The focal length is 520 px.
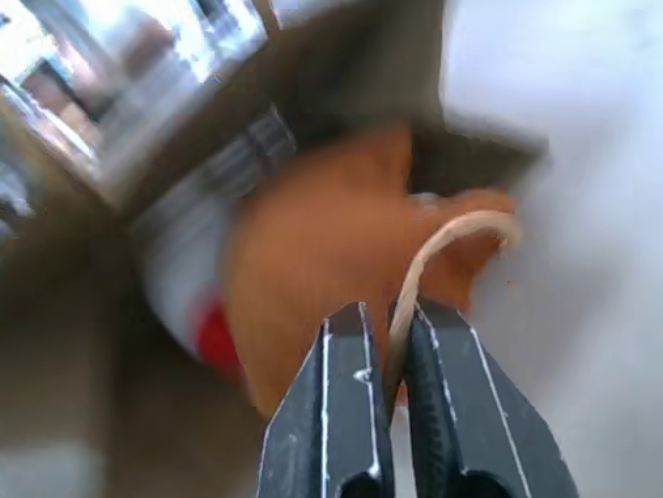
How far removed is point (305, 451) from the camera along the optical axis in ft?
0.20

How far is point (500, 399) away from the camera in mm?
65

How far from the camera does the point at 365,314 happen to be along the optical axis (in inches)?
3.30

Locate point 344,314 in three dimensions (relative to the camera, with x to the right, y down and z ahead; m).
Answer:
(0.002, 0.011, 0.083)

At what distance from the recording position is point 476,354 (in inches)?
2.81

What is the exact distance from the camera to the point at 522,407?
0.212 ft

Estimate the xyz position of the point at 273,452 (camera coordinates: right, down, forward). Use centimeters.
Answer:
(-0.7, 2.4, 6.1)

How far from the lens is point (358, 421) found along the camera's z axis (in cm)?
6.3

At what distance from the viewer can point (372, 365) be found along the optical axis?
71mm

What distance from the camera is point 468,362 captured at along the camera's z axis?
0.07m

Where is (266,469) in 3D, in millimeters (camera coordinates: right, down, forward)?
(-8, 26, 60)

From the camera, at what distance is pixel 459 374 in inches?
2.68
